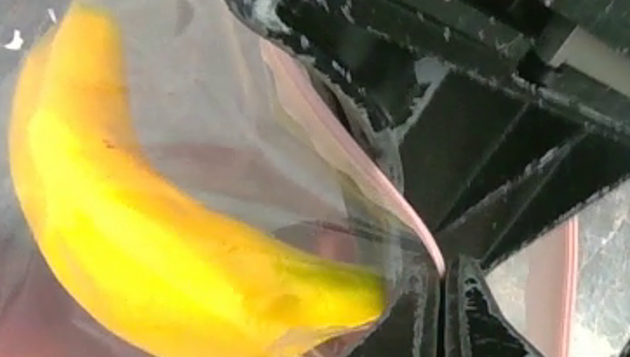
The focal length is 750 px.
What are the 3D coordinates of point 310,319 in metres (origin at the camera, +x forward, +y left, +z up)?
(0.171, 0.000, -0.031)

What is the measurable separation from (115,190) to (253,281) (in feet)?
0.14

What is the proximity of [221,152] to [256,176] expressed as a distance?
1.2 centimetres

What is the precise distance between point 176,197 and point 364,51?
8.4cm

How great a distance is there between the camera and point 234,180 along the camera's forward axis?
0.19 meters

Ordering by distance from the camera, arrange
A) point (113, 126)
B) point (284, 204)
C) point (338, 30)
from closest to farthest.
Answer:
point (338, 30) → point (284, 204) → point (113, 126)

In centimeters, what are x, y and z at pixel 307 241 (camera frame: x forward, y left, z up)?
(17.9, 0.1, -1.5)

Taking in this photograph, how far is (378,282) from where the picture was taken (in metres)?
0.17

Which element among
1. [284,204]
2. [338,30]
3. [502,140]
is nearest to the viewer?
[338,30]

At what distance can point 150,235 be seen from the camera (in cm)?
18.3

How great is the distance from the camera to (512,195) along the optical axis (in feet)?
0.54

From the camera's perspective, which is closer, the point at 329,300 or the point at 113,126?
the point at 329,300

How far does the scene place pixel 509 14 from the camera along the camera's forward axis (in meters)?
0.12

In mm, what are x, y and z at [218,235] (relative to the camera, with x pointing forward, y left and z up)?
(182, 22, -13)

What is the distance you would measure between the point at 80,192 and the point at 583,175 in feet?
0.39

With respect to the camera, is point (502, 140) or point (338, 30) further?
point (502, 140)

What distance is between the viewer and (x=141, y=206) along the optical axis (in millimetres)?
187

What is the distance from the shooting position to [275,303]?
172mm

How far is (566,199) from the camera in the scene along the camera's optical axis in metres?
0.16

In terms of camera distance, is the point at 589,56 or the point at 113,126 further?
the point at 113,126

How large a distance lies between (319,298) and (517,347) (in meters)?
0.08

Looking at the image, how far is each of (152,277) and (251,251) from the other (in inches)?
0.89

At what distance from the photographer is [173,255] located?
0.18 m
